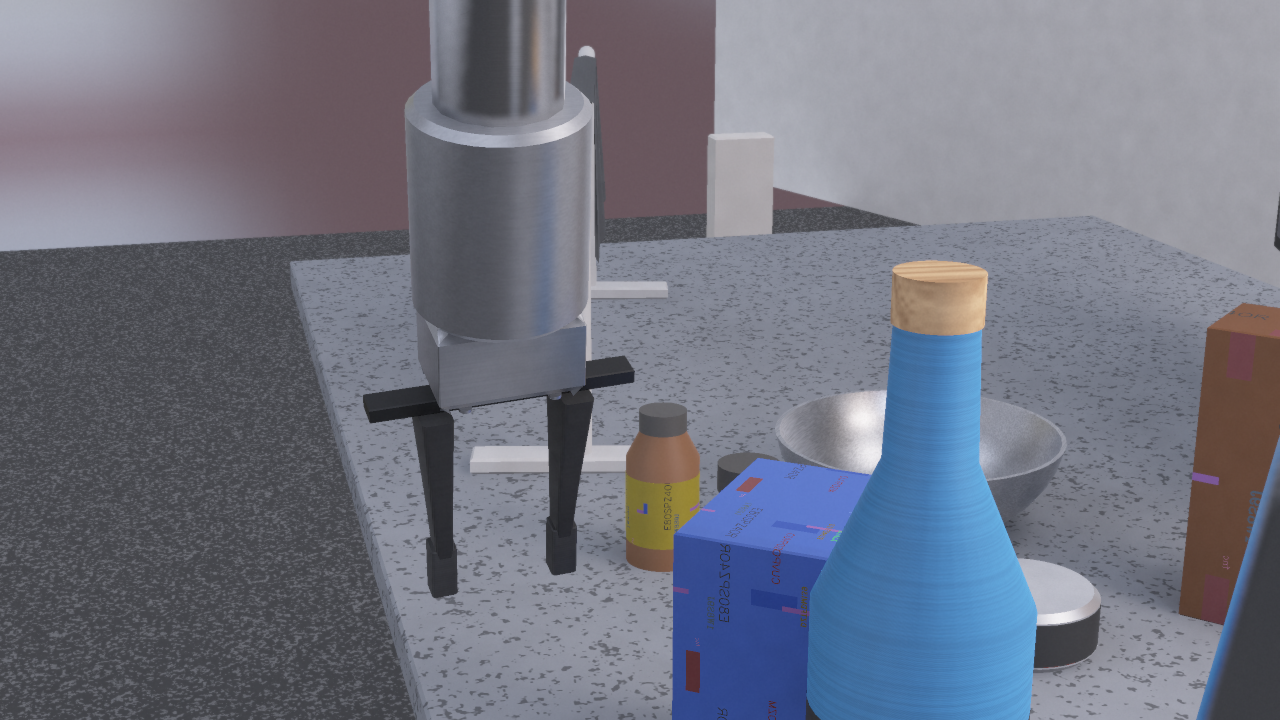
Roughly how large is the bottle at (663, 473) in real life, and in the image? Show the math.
Real size ≈ 10.6 cm
Opposite edges: (663, 402), (663, 571)
Size in the image = 571 − 402 = 169 px
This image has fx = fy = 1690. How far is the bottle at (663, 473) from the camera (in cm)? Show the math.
Distance from the camera = focal length × real size ÷ size in the image = 1690 × 10.6 ÷ 169 = 106.0 cm
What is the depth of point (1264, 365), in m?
0.933
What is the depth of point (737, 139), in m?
3.174
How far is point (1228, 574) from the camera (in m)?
0.973
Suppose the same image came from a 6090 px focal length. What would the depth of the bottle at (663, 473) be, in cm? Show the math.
Distance from the camera = focal length × real size ÷ size in the image = 6090 × 10.6 ÷ 169 = 382.0 cm
